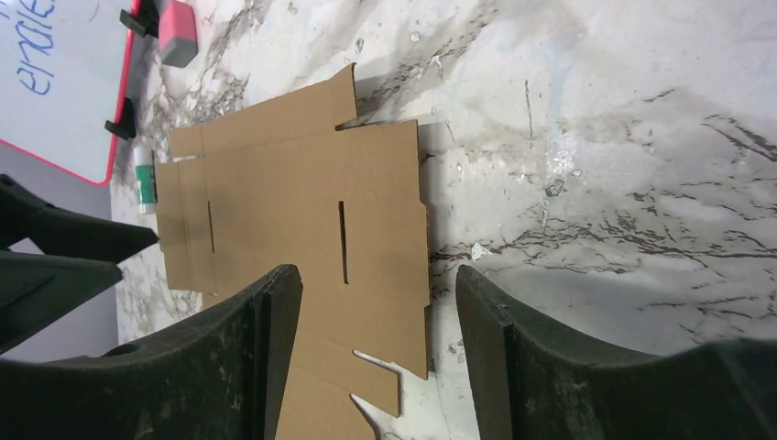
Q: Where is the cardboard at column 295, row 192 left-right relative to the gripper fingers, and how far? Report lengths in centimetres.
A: left by 5.9 centimetres
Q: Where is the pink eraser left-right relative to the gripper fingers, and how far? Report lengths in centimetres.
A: left by 19.5 centimetres
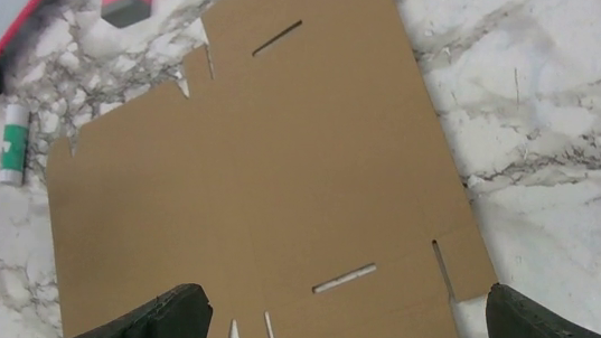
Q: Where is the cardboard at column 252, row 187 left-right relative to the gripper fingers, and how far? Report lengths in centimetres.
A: left by 7.7 centimetres
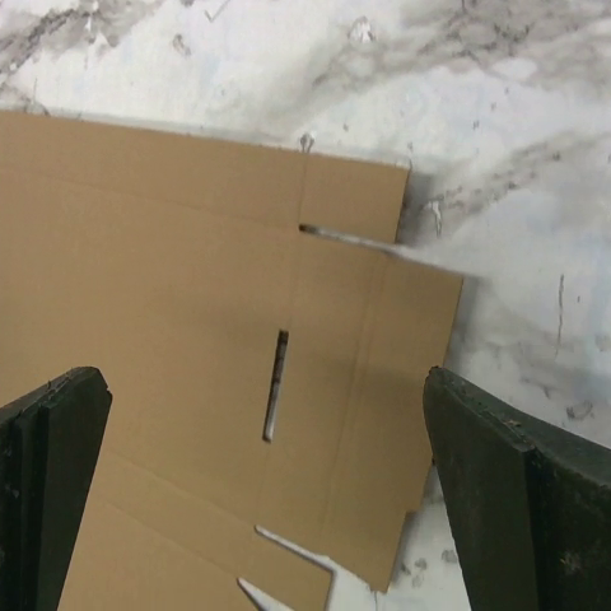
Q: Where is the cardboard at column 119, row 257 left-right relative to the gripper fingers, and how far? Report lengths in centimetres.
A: left by 7.5 centimetres
